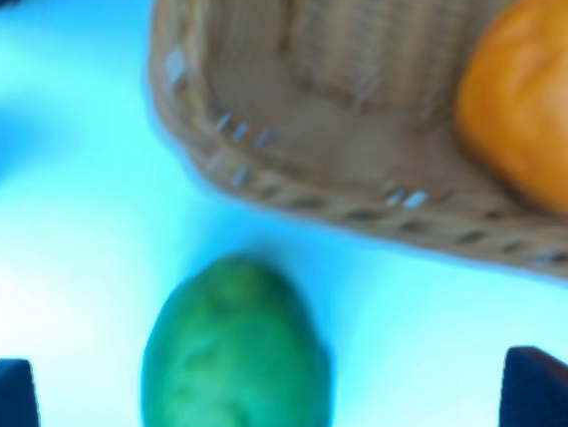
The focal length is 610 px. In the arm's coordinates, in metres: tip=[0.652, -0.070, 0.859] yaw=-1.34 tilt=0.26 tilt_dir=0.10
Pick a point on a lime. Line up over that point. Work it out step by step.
Lime: at (233, 372)
Where the gripper would land: (243, 288)
Error right in the image ≈ -0.004 m
Error up in the image ≈ -0.022 m
Image right, in the arm's axes = (cos(yaw), sin(yaw)) = (cos(-1.34), sin(-1.34)) = (0.229, -0.973)
Image up, in the arm's axes = (-sin(yaw), cos(yaw)) = (0.973, 0.229)
Move = error right × image right + error up × image up = -0.004 × (0.229, -0.973) + (-0.022) × (0.973, 0.229) = (-0.022, -0.001) m
New position = tip + move = (0.652, -0.070) + (-0.022, -0.001) = (0.630, -0.071) m
Length of the move = √((-0.022)² + (-0.001)²) = 0.022 m
Lined up already (within 0.02 m)? 0.022 ≥ 0.02, so no
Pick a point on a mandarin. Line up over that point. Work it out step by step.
Mandarin: at (518, 108)
Where the gripper would land: (243, 288)
Error right in the image ≈ 0.076 m
Error up in the image ≈ 0.056 m
Image right, in the arm's axes = (cos(yaw), sin(yaw)) = (cos(-1.34), sin(-1.34)) = (0.229, -0.973)
Image up, in the arm's axes = (-sin(yaw), cos(yaw)) = (0.973, 0.229)
Move = error right × image right + error up × image up = 0.076 × (0.229, -0.973) + 0.056 × (0.973, 0.229) = (0.072, -0.061) m
New position = tip + move = (0.652, -0.070) + (0.072, -0.061) = (0.724, -0.131) m
Length of the move = √(0.072² + (-0.061)²) = 0.094 m
Lined up already (within 0.02 m)? 0.094 ≥ 0.02, so no
